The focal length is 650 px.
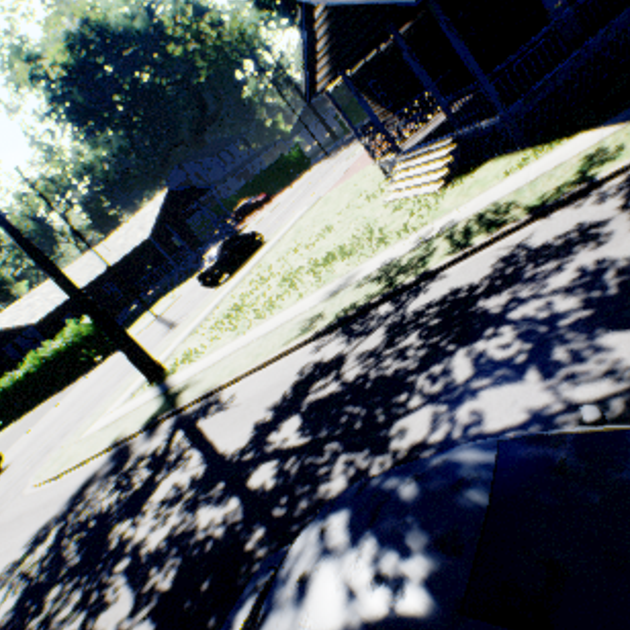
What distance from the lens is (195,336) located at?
89.2 feet

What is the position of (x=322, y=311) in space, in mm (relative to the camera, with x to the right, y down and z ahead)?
(255, -90, 16105)

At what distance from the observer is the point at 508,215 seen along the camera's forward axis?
12.3 m

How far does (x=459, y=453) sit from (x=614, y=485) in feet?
3.34

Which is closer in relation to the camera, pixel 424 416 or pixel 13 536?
pixel 424 416

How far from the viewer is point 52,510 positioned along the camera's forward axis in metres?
18.7

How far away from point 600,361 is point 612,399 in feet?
2.43

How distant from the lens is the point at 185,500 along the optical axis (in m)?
12.1

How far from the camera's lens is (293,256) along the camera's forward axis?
27.4 m

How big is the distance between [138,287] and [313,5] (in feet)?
144

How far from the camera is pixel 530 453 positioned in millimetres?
3844

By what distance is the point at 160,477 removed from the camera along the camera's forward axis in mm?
14322

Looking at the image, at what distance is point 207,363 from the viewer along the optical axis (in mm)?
20486

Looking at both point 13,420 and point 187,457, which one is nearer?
point 187,457

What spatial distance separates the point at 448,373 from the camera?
8.90 m

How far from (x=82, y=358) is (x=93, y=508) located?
111 ft

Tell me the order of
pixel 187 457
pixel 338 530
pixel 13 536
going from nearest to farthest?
pixel 338 530, pixel 187 457, pixel 13 536

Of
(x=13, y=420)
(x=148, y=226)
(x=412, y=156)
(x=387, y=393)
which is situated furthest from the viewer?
(x=148, y=226)

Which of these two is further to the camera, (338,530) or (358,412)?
(358,412)

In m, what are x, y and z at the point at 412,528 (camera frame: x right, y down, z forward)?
(0.58, 1.23, 3.76)

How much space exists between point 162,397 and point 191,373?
1078 millimetres

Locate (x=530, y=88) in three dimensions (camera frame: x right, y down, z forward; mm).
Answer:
(5506, -5764, 15897)

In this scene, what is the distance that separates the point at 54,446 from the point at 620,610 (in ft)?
91.5
